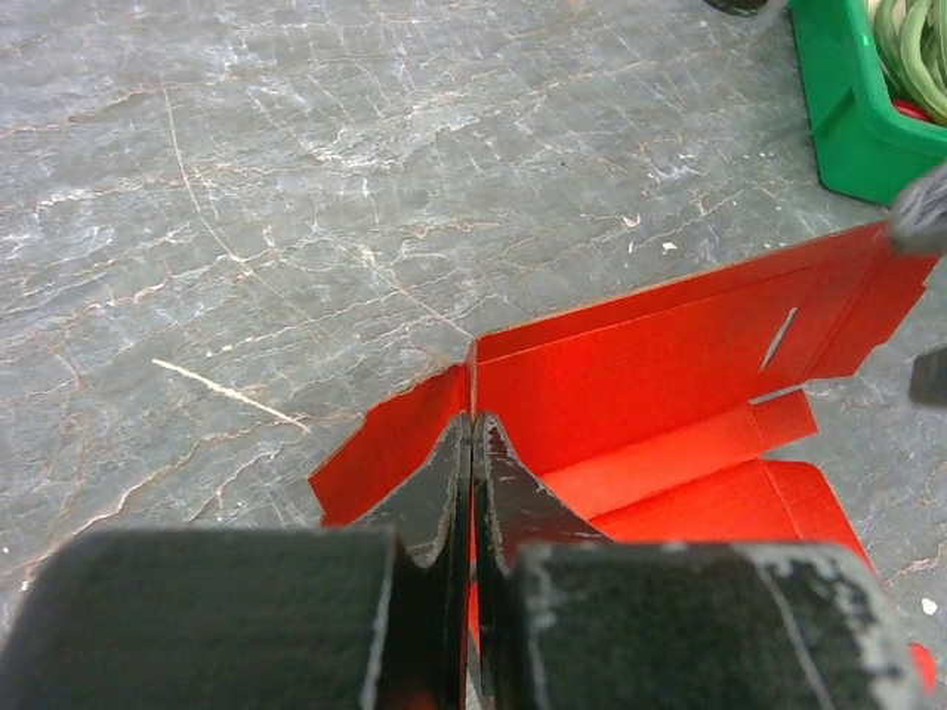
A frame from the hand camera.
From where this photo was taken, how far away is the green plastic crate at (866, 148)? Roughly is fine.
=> 0.33 metres from the camera.
